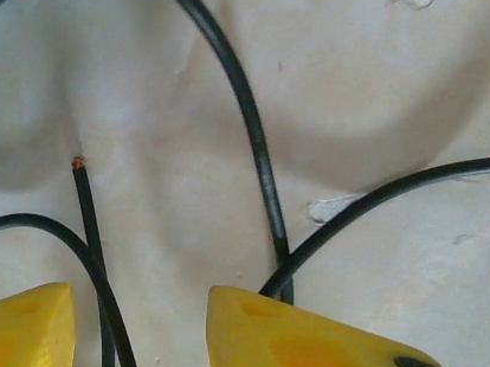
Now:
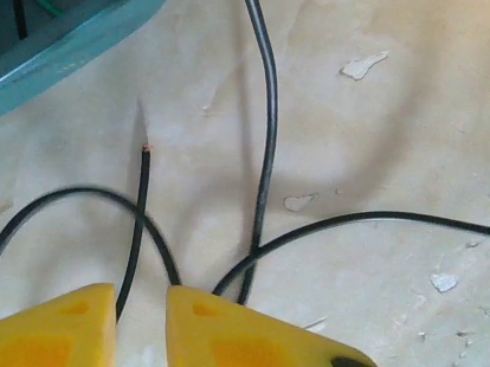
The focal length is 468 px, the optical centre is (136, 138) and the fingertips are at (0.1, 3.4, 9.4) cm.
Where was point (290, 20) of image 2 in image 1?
out of view
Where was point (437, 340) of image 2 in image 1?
out of view
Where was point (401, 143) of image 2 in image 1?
[489, 96]
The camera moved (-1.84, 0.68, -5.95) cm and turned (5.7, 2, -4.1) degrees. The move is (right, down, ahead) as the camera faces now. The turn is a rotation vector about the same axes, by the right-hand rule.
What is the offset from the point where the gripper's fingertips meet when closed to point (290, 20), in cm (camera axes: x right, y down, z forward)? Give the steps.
In image 1: out of view, so can't triangulate
Estimated depth ≈ 16.8 cm
Right of the camera = (x - centre x) × depth / focal length = (290 - 136) × 16.8 / 468 = 5.5 cm
Down from the camera = (y - centre y) × depth / focal length = (20 - 138) × 16.8 / 468 = -4.2 cm
Offset = (right, down, depth) - fingertips = (5.5, -4.2, 16.8) - (0.1, 3.4, 9.4) = (5.4, -7.6, 7.4) cm
Would closing now pinch that exact spot? no
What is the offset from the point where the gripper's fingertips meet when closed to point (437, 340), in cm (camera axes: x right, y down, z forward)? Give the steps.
In image 1: out of view, so can't triangulate
Estimated depth ≈ 15.5 cm
Right of the camera ≈ 10.1 cm
Down from the camera ≈ 6.8 cm
Offset = (right, down, depth) - fingertips = (10.1, 6.8, 15.5) - (0.1, 3.4, 9.4) = (10.0, 3.4, 6.1) cm
Would closing now pinch that exact spot? no
